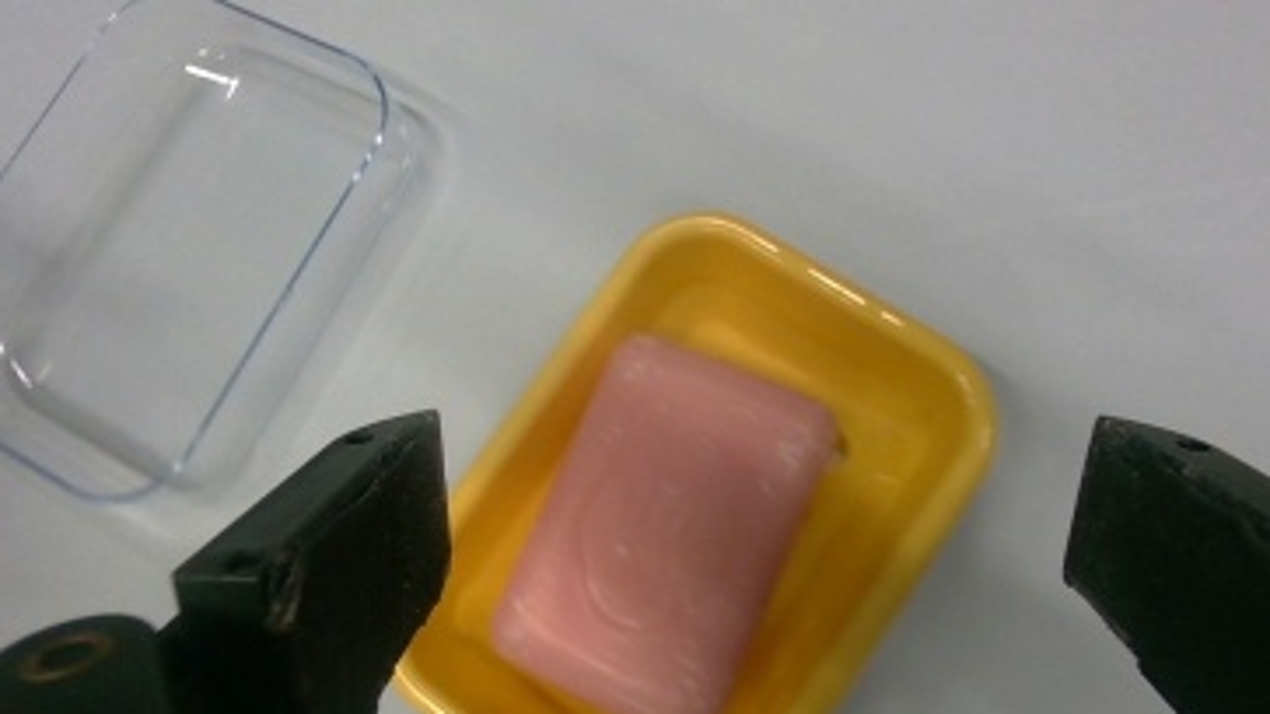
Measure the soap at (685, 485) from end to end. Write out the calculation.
True size ≈ 7.5 cm
Endpoints: (590, 702), (737, 369)
Apparent size = √((737 − 590)² + (702 − 369)²) = 364 px
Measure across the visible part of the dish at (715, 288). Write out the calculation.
True size ≈ 9.0 cm
Endpoints: (505, 421), (862, 656)
Apparent size = √((862 − 505)² + (656 − 421)²) = 427 px
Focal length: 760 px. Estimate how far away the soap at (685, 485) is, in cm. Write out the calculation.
Distance from the camera = focal length × true size / apparent size = 760 × 7.5 / 364 = 15.7 cm
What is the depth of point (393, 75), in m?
0.232
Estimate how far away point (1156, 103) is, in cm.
20.5
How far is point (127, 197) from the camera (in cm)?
23.2
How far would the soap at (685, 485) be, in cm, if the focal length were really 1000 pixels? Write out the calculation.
Distance from the camera = focal length × true size / apparent size = 1000 × 7.5 / 364 = 20.6 cm
